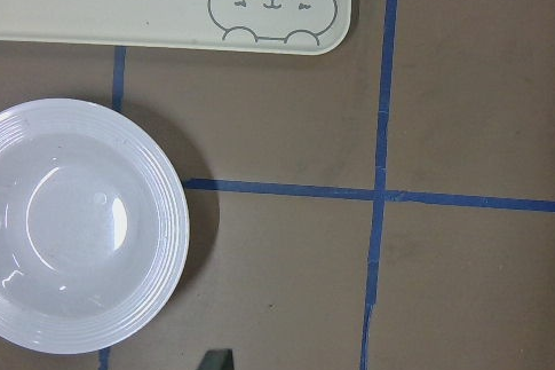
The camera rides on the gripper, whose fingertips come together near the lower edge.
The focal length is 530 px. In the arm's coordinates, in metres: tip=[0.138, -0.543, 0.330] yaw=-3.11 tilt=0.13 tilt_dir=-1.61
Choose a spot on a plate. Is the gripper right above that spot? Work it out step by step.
Plate: pixel (88, 212)
Spot straight below the gripper: (365, 235)
Offset right in the image ≈ -0.253 m
Offset up in the image ≈ 0.028 m
Image right, in the arm's axes = (cos(yaw), sin(yaw)) = (cos(-3.11), sin(-3.11)) = (-1.000, -0.032)
Image up, in the arm's axes = (-sin(yaw), cos(yaw)) = (0.032, -1.000)
Move = offset right · image right + offset up · image up = -0.253 · (-1.000, -0.032) + 0.028 · (0.032, -1.000) = (0.254, -0.020) m
Target = tip + move = (0.138, -0.543) + (0.254, -0.020) = (0.392, -0.563) m
Length of the move = √(0.254² + (-0.020)²) = 0.255 m
Lined up (within 0.02 m)? 0.255 ≥ 0.02, so no
